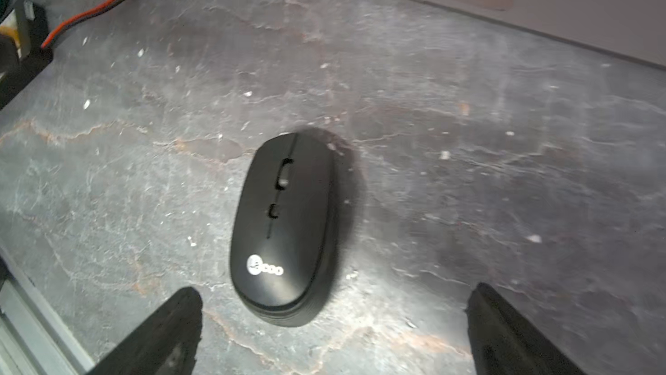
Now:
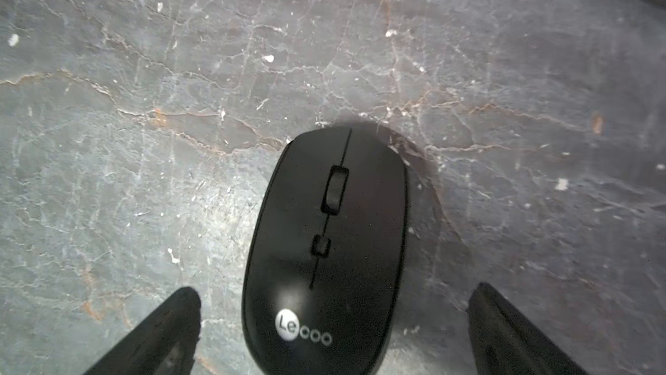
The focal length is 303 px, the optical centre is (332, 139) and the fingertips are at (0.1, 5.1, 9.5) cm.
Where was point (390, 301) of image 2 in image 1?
[321, 240]
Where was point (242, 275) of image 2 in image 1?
[231, 244]
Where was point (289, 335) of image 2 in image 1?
[255, 271]
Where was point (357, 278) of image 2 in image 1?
[298, 227]
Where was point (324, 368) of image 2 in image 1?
[279, 290]
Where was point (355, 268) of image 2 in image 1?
[296, 221]
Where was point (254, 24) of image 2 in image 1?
[237, 72]
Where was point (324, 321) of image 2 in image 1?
[278, 258]
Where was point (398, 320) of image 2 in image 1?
[341, 267]
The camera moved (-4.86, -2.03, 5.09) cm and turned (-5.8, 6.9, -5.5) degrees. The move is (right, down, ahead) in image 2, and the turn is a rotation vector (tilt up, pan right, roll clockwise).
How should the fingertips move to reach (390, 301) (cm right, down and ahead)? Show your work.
In image 1: (321, 240)
Lens distortion: small
Corrected for the turn = (321, 240) rotated by (5.8, -6.9, 5.5) degrees = (277, 205)
Disparity in x = 277 - 390 = -113 px
Pixels from centre = 277 - 332 = -55 px
Depth = (focal length · move right - pixels from centre · move ahead) / disparity = (303 · (-4.86) - (-55) · 5.09) / (-113) = (-1472.58 - (-279.95)) / (-113) = -1192.63 / (-113) = 10.6 cm
Right of the camera ≈ 2.0 cm
Down from the camera ≈ 5.4 cm
Offset = (right, down, depth) - fingertips = (2.0, 5.4, 10.6) - (0.1, 5.1, 9.5) = (1.9, 0.3, 1.1) cm
Would the fingertips close on that exact spot? maybe
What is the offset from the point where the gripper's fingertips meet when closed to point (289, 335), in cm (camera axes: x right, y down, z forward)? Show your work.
In image 1: (255, 271)
Lens distortion: small
Corrected for the turn = (255, 271) rotated by (5.8, -6.9, 5.5) degrees = (207, 231)
Disparity in y = 231 - 335 = -104 px
Pixels from centre = 231 - 139 = 92 px
Depth = (focal length · move down - pixels from centre · move ahead) / disparity = (303 · (-2.03) - 92 · 5.09) / (-104) = (-615.09 - 468.28) / (-104) = -1083.37 / (-104) = 10.4 cm
Right of the camera ≈ -1.5 cm
Down from the camera ≈ 6.3 cm
Offset = (right, down, depth) - fingertips = (-1.5, 6.3, 10.4) - (0.1, 5.1, 9.5) = (-1.6, 1.2, 0.9) cm
Would the fingertips close on that exact spot? maybe
